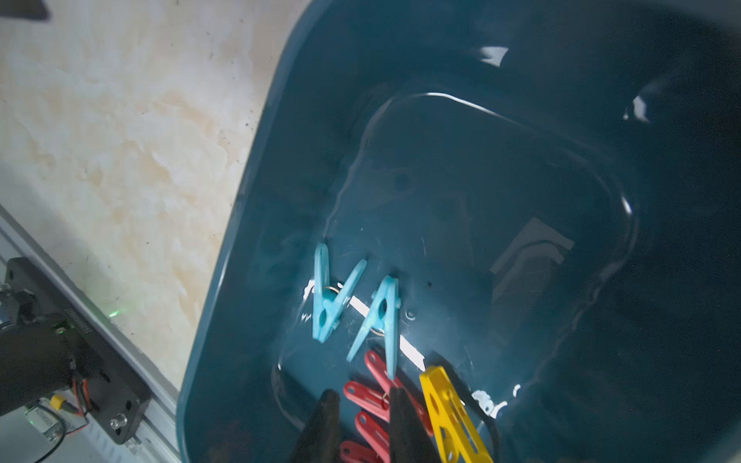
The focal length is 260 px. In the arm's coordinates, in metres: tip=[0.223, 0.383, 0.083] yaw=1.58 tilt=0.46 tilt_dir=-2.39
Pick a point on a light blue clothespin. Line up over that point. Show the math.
Light blue clothespin: at (379, 320)
Where the gripper would land: (398, 324)
Error right in the image ≈ -0.010 m
Error up in the image ≈ 0.001 m
Image right, in the arm's axes = (cos(yaw), sin(yaw)) = (cos(1.58), sin(1.58)) = (-0.009, 1.000)
Image up, in the arm's axes = (-sin(yaw), cos(yaw)) = (-1.000, -0.009)
Move = error right · image right + error up · image up = -0.010 · (-0.009, 1.000) + 0.001 · (-1.000, -0.009) = (-0.001, -0.010) m
Target = tip + move = (0.223, 0.383) + (-0.001, -0.010) = (0.222, 0.373) m
Length of the move = √((-0.001)² + (-0.010)²) = 0.010 m
Lined up already (within 0.02 m)? 0.010 < 0.02, so yes
